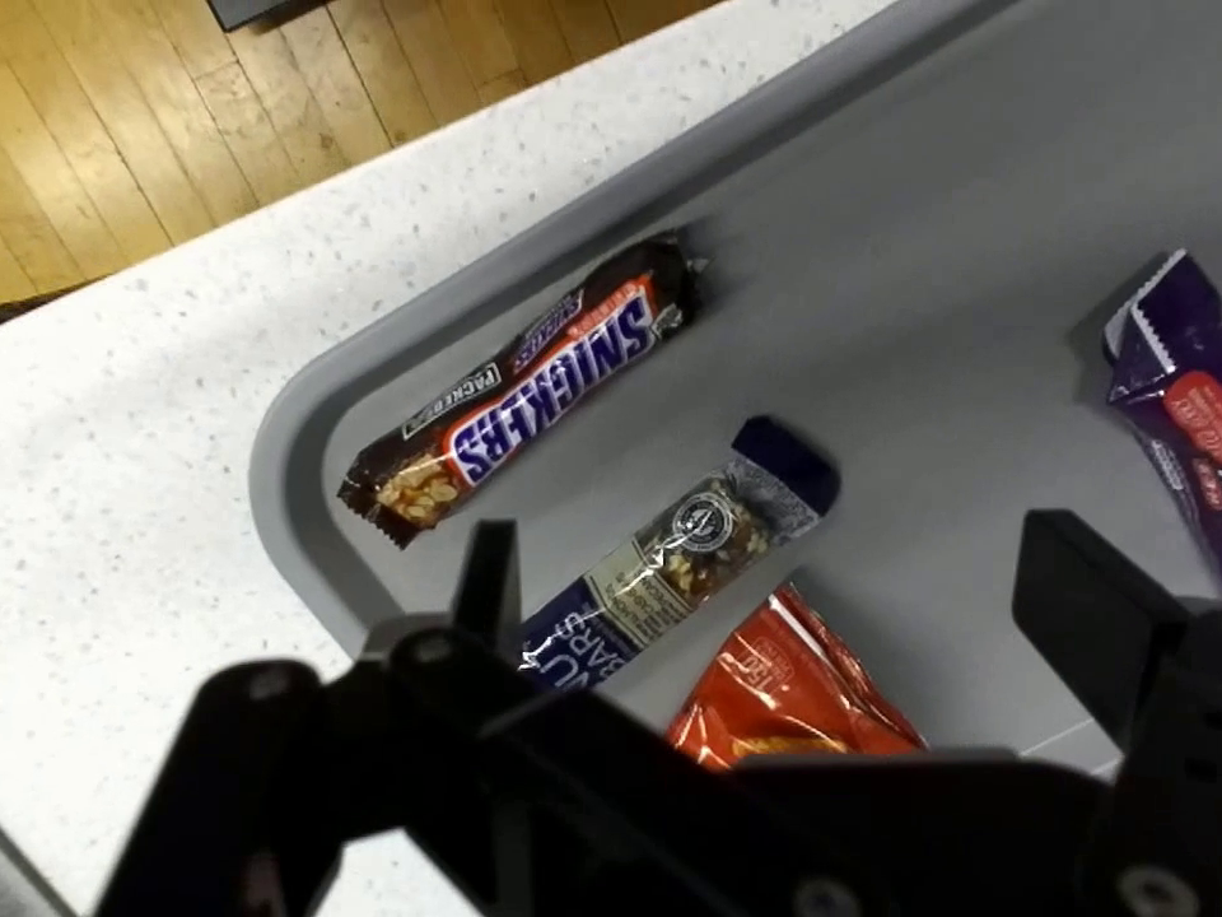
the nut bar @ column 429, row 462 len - 5.2 in.
